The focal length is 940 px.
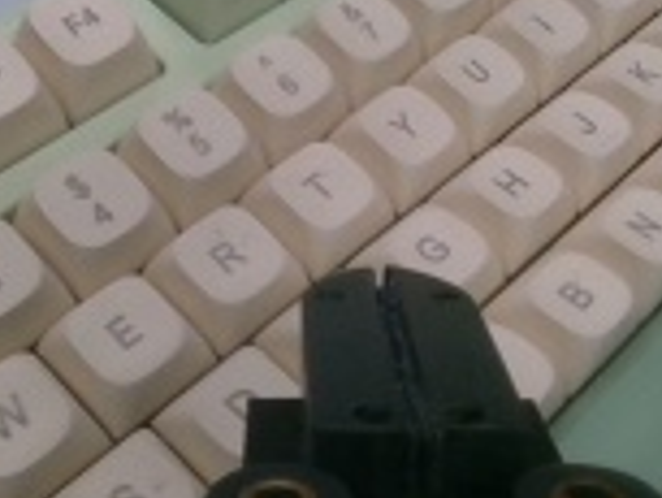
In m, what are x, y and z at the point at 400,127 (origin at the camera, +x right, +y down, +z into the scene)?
(0.011, -0.019, 0.152)

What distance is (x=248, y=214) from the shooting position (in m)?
0.138

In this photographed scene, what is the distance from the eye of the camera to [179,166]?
13.9 cm

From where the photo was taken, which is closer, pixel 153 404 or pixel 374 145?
pixel 153 404

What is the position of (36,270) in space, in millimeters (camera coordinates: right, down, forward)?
(-40, 3, 125)

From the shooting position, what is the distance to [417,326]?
0.084m

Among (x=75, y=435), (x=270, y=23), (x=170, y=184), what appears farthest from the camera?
(x=270, y=23)

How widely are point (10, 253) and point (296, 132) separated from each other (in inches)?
1.91

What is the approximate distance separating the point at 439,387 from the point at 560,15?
11.5 cm

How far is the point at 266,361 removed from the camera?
0.126m

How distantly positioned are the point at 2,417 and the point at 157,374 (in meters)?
0.021

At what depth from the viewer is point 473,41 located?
166 millimetres

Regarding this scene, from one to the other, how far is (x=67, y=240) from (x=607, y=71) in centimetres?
9.8

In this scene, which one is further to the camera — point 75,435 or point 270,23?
point 270,23

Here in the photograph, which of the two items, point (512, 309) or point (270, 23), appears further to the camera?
point (270, 23)

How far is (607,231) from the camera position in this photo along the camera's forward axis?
146mm

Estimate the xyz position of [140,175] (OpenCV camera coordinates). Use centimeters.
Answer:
(-2.9, -1.1, 14.0)

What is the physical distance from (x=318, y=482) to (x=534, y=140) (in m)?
0.101

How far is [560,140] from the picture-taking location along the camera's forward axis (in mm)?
156

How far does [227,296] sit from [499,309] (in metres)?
0.039

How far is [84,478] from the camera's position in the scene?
0.113 metres

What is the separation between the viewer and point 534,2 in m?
0.174

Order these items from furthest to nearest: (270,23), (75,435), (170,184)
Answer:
(270,23) → (170,184) → (75,435)
